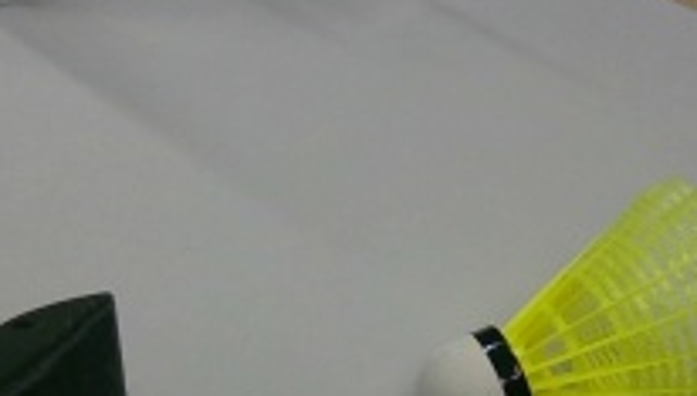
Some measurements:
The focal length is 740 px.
**Quick one: depth of the shuttlecock at (620, 333)?
(1) 3.9 inches (2) 6.3 inches (3) 1.5 inches (4) 2.4 inches**
2

**Quick one: depth of the surface at (72, 106)?
(1) 10.9 inches (2) 21.0 inches (3) 40.2 inches**
1

**Quick one: depth of the surface at (86, 22)?
(1) 4.1 inches (2) 7.3 inches (3) 12.9 inches**
3

**Quick one: depth of the surface at (312, 286)?
(1) 8.6 inches (2) 13.3 inches**
1

**Quick one: depth of the surface at (140, 380)?
(1) 15.1 inches (2) 7.3 inches**
2

**Quick one: depth of the surface at (103, 116)?
(1) 3.6 inches (2) 6.3 inches (3) 2.1 inches (4) 10.8 inches**
4

